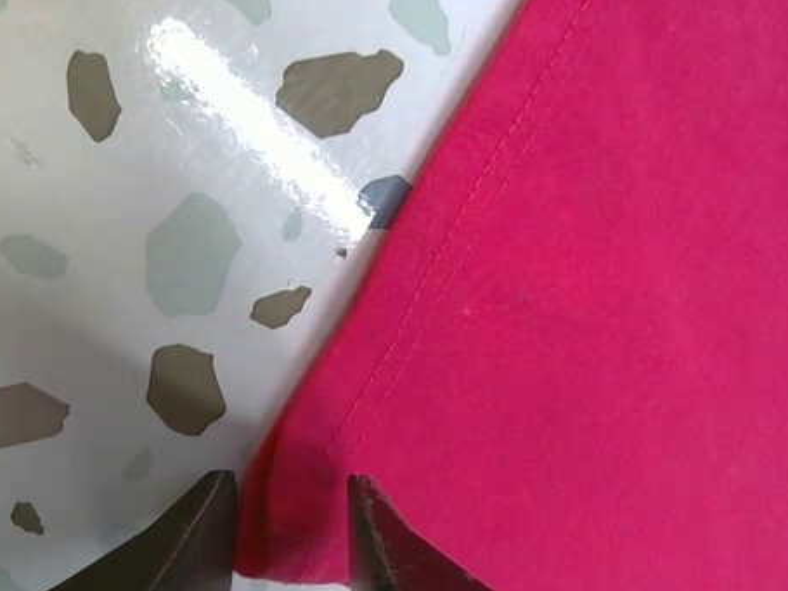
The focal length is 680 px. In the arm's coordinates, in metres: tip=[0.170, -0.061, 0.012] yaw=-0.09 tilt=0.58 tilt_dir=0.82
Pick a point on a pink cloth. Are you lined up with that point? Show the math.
Pink cloth: at (594, 370)
Going straight down, the gripper lands at: (279, 473)
Error right in the picture ≈ 0.091 m
Error up in the picture ≈ 0.012 m
Picture right, in the arm's axes = (cos(yaw), sin(yaw)) = (cos(-0.09), sin(-0.09)) = (0.996, -0.090)
Picture up, in the arm's axes = (-sin(yaw), cos(yaw)) = (0.090, 0.996)
Move = error right × picture right + error up × picture up = 0.091 × (0.996, -0.090) + 0.012 × (0.090, 0.996) = (0.092, 0.004) m
New position = tip + move = (0.170, -0.061) + (0.092, 0.004) = (0.262, -0.057) m
Distance to move = √(0.092² + 0.004²) = 0.092 m
Lined up (within 0.02 m)? 0.092 ≥ 0.02, so no
